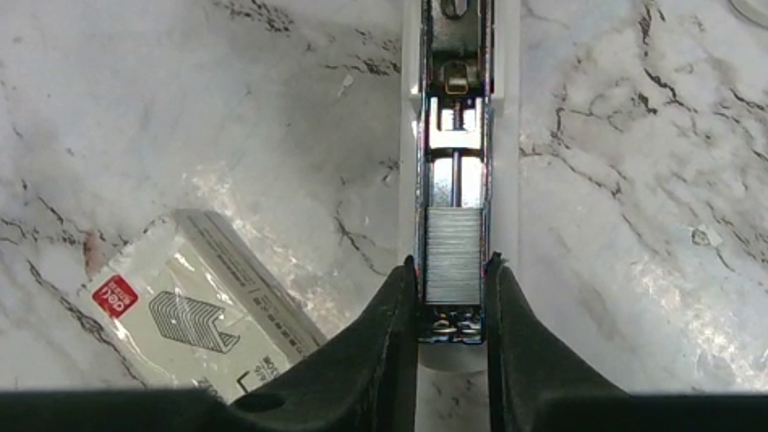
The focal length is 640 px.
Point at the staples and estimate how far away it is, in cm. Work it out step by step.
Location: (452, 249)
Endpoints: (452, 207), (452, 304)
Span in the image = 304 − 207 = 97 px
Real span ≈ 2.1 cm
Depth = focal length × real span ÷ span in the image = 640 × 2.1 ÷ 97 = 13.9 cm
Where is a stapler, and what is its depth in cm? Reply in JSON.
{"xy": [452, 52], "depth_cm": 13.5}
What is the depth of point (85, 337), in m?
0.17
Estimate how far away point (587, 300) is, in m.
0.16
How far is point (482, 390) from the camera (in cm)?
16.2
